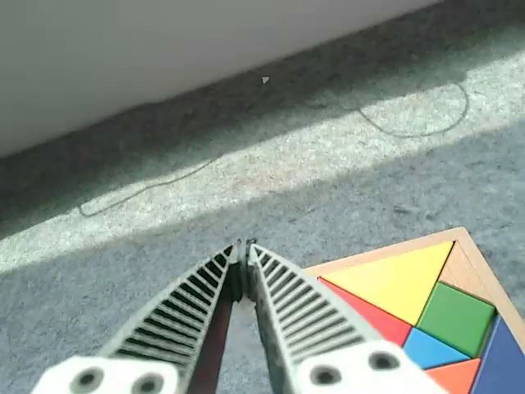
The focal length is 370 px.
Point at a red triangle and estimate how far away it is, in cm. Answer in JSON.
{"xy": [394, 330], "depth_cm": 23.4}
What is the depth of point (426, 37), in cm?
42.2
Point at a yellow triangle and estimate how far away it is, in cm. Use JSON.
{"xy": [396, 283], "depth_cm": 25.2}
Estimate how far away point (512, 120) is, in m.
0.323
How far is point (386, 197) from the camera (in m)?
0.307
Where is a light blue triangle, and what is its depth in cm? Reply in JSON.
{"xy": [425, 350], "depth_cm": 22.3}
